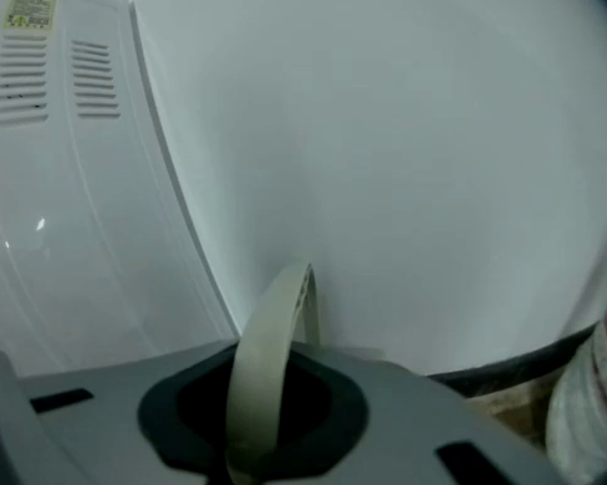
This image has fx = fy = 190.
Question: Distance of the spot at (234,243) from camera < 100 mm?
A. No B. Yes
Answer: A.

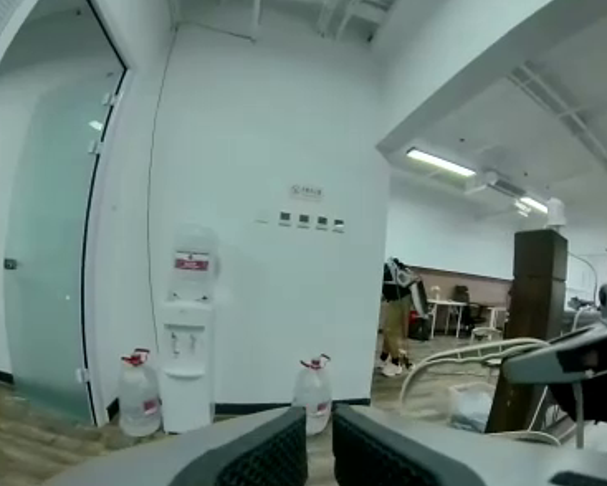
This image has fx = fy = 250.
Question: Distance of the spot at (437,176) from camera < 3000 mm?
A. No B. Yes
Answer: A.

